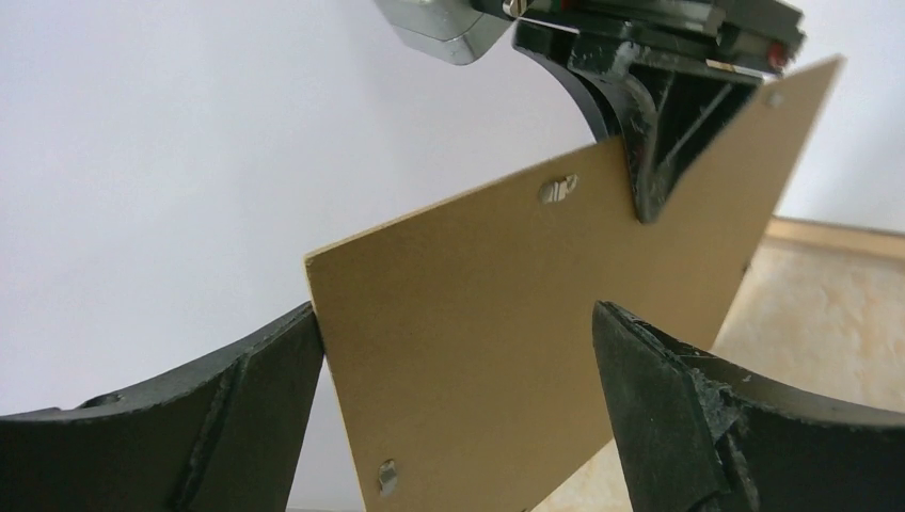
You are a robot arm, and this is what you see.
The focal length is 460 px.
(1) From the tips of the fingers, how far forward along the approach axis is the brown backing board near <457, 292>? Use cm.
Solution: 1.5
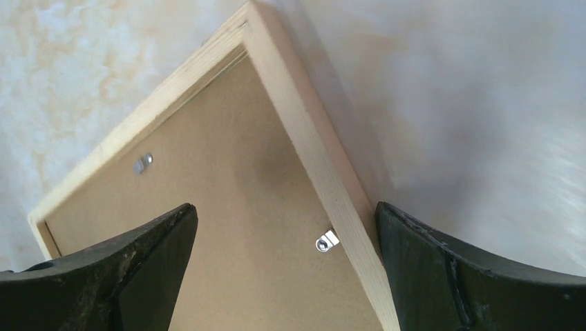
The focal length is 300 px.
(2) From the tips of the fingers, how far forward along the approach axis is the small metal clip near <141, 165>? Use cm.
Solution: 6.8
